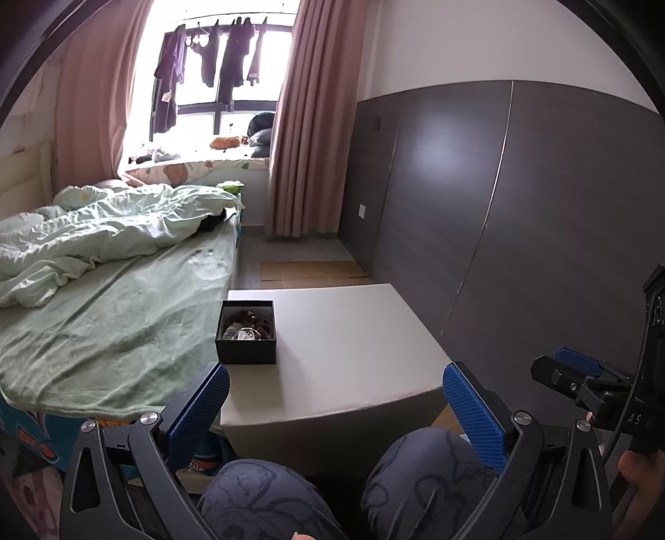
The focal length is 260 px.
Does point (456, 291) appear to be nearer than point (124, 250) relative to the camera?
No

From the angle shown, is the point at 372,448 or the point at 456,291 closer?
the point at 372,448

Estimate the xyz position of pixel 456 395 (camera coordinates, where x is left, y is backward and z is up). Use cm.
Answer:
(-5.2, -9.3, -4.5)

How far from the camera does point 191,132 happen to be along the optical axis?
2.065 metres

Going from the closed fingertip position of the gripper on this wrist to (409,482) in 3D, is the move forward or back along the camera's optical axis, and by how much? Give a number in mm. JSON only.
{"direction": "forward", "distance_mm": 92}

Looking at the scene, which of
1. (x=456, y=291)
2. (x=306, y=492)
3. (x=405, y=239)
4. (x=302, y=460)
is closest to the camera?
(x=306, y=492)

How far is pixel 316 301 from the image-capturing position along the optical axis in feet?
2.008

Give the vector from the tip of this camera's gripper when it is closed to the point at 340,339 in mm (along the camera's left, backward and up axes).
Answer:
(-13, -380, -67)

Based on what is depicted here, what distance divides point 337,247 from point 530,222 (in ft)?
5.144

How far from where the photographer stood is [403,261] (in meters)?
1.260

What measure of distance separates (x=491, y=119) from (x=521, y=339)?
0.738 meters

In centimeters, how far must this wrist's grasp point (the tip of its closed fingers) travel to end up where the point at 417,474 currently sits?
22.6

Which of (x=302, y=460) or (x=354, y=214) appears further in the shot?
(x=354, y=214)

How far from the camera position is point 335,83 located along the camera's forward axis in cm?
141.2

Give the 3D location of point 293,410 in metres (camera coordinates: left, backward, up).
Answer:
(0.062, -0.354, -0.184)

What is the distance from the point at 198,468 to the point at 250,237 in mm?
1876

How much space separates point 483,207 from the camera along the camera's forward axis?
740 mm

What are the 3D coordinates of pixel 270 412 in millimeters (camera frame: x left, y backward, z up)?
(96, -344, -185)

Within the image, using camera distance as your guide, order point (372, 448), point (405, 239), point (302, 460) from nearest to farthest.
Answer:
point (302, 460) < point (372, 448) < point (405, 239)

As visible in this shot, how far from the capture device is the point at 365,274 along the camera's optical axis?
1.695 meters

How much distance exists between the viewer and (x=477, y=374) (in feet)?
2.582

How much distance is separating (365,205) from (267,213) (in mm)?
744

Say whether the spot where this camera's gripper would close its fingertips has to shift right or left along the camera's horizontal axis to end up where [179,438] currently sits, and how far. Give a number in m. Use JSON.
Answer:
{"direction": "left", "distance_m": 0.052}

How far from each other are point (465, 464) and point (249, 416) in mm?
304

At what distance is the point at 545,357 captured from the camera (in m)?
0.125

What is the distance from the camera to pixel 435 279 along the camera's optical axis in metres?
1.026

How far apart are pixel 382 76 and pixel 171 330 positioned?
1.894 meters
